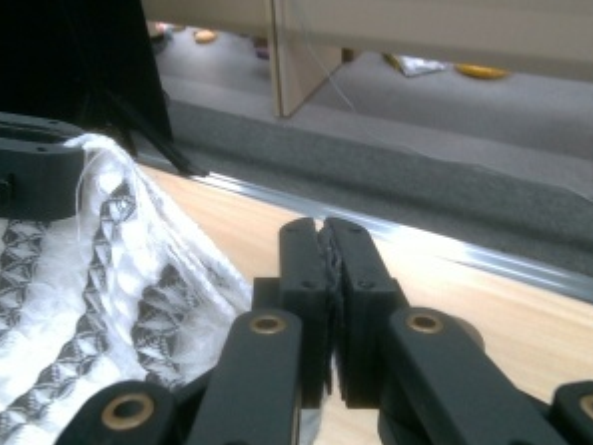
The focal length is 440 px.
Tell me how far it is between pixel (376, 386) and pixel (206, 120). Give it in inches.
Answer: 71.7 in.
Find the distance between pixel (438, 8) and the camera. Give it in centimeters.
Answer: 128.4 cm.
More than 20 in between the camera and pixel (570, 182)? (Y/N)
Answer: Y.
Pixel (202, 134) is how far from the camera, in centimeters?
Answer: 173.0 cm.
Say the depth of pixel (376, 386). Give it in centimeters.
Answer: 8.0 cm.
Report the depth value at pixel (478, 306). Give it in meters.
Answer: 0.374 m.
